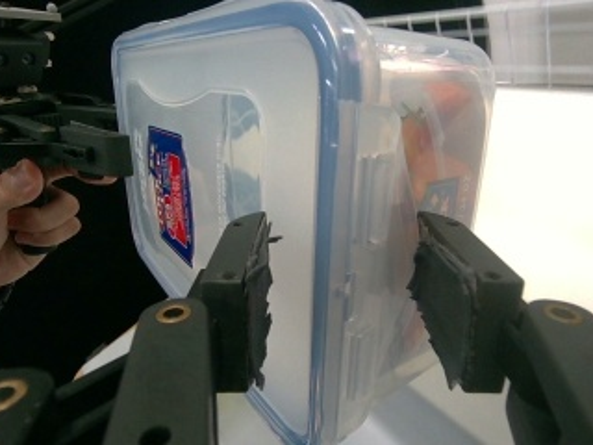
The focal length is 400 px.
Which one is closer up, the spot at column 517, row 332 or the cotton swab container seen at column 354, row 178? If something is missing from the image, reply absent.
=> absent
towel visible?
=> No
